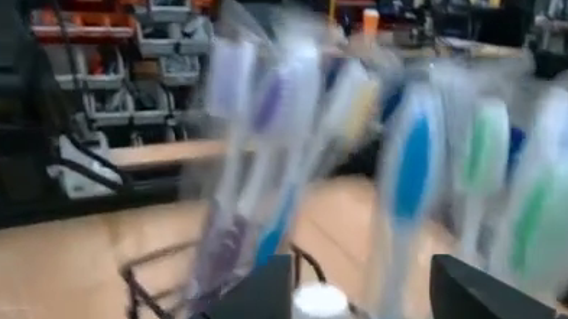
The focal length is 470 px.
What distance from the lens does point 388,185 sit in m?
0.105

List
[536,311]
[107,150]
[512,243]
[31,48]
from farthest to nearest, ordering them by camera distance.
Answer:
[107,150], [31,48], [512,243], [536,311]

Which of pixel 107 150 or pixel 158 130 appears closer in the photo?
pixel 107 150

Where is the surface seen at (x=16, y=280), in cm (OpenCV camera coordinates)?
(-20.1, 9.2, 35.8)

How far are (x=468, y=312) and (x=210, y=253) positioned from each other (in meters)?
0.133

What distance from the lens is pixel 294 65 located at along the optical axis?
0.563 feet

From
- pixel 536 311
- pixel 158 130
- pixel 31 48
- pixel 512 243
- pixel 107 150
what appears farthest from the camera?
pixel 158 130

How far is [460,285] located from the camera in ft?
0.273

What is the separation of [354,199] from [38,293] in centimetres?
31.2

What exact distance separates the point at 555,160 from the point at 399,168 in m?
0.032

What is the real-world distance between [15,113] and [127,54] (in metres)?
1.704

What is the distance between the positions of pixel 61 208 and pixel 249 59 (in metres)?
0.340

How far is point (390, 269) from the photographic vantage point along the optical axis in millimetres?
116

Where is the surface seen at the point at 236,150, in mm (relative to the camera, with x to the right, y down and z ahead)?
(-18, -3, 184)

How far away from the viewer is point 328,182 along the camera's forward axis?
1.813ft

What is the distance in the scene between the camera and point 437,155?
101 mm

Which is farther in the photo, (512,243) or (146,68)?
(146,68)

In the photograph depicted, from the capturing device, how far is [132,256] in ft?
1.291

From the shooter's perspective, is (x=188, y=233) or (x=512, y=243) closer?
(x=512, y=243)

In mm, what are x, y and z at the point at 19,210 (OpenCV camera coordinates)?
(-238, 46, 432)

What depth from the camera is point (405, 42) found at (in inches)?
102.73

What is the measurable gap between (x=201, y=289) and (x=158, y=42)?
1918 mm

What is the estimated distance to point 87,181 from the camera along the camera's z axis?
469mm
